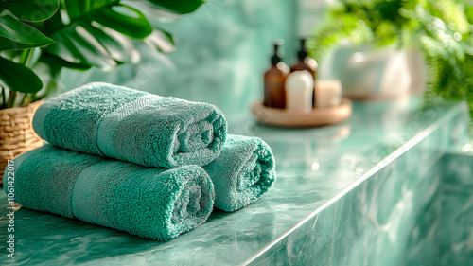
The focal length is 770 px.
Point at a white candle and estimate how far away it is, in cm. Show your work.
Pixel: (299, 91)
Edges: (299, 110), (300, 71)
Size in the image = sqrt((300 - 299)^2 + (110 - 71)^2) = 39 px
True size ≈ 9.2 cm
Distance = focal length * true size / size in the image = 770 * 9.2 / 39 = 181.6 cm
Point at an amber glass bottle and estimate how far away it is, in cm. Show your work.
Pixel: (306, 64)
Edges: (301, 39), (314, 105)
Size in the image = sqrt((314 - 301)^2 + (105 - 39)^2) = 67 px
True size ≈ 16.5 cm
Distance = focal length * true size / size in the image = 770 * 16.5 / 67 = 189.6 cm
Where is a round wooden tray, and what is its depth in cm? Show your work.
Pixel: (302, 116)
Edges: (254, 116), (350, 115)
Size in the image = sqrt((350 - 254)^2 + (116 - 115)^2) = 96 px
True size ≈ 22.9 cm
Distance = focal length * true size / size in the image = 770 * 22.9 / 96 = 183.7 cm
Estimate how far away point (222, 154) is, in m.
1.340
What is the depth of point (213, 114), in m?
1.300
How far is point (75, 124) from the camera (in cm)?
131.8
